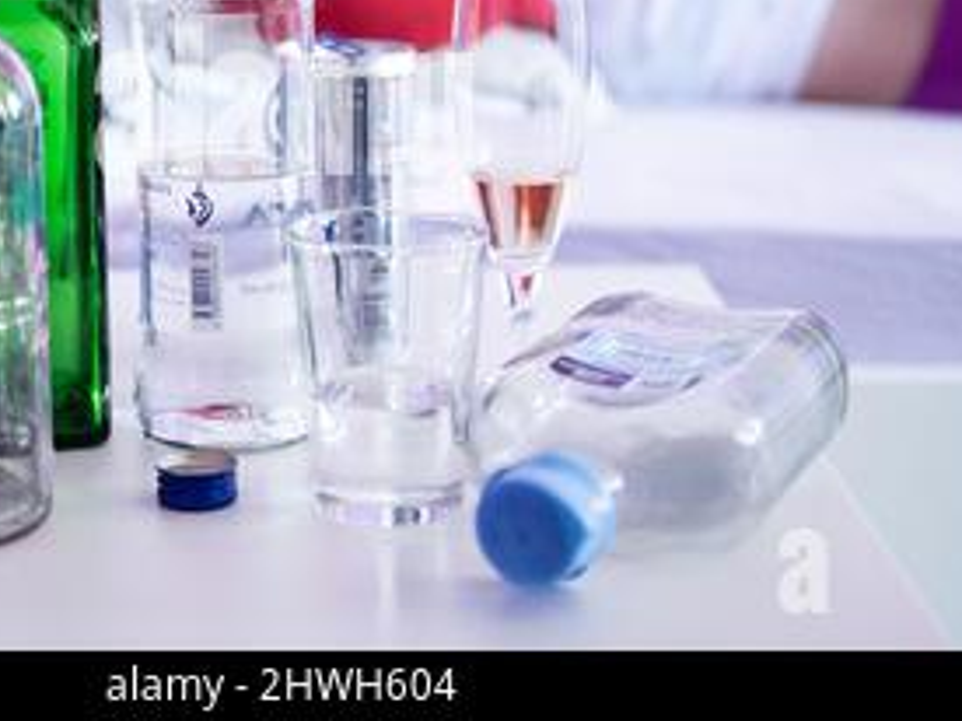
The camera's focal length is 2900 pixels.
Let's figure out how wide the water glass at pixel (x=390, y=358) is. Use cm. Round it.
6 centimetres

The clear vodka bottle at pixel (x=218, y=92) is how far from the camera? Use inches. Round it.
51 inches

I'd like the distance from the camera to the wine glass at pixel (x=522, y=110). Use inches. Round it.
46 inches

